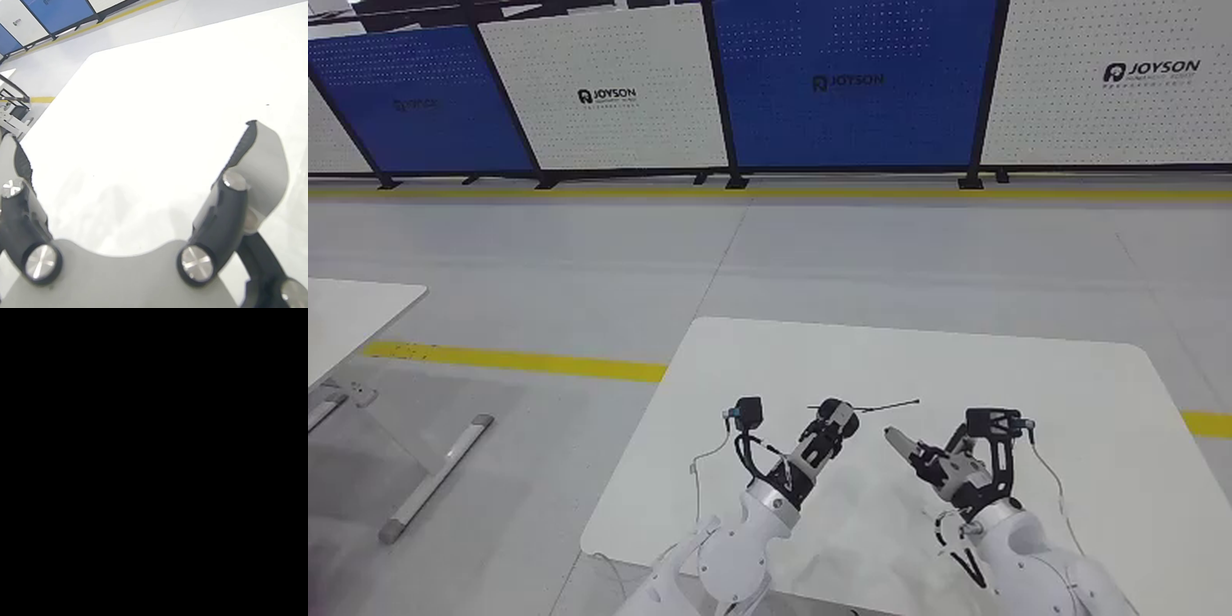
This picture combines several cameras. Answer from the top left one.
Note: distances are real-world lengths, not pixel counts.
point-to-point distance pixel column 140, row 83–pixel column 3, row 34 - 4731mm
depth reading for pixel column 215, row 74 - 329mm
pixel column 3, row 34 observed depth - 3374mm
